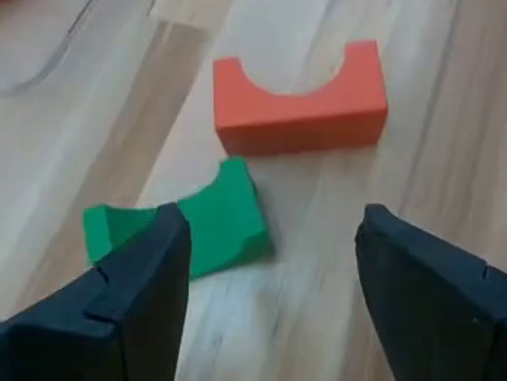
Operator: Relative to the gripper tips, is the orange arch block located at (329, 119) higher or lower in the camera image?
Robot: Higher.
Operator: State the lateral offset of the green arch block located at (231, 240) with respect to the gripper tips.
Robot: 0.9 centimetres to the left.
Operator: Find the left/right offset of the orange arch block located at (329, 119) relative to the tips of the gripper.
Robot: 2.5 centimetres to the right.
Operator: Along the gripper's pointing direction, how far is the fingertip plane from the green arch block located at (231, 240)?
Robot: About 4.9 centimetres.
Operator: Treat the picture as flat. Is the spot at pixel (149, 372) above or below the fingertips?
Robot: Below.
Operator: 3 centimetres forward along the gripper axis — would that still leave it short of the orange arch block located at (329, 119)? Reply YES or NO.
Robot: YES.
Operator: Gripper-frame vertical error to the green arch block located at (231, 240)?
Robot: 3.2 centimetres down.
